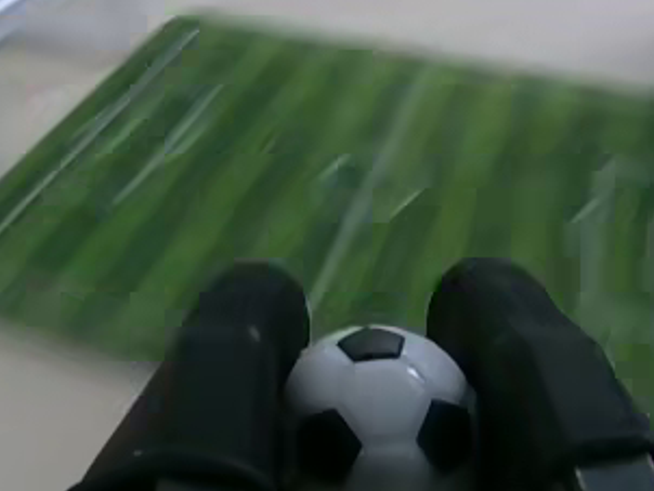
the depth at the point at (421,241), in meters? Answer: 0.276 meters
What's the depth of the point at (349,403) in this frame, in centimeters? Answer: 7.7 centimeters
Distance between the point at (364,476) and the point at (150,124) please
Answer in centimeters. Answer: 28.0 centimeters
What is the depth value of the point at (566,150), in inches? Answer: 12.5 inches
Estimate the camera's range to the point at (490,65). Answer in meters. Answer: 0.369 meters
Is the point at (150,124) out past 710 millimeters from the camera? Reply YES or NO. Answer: NO
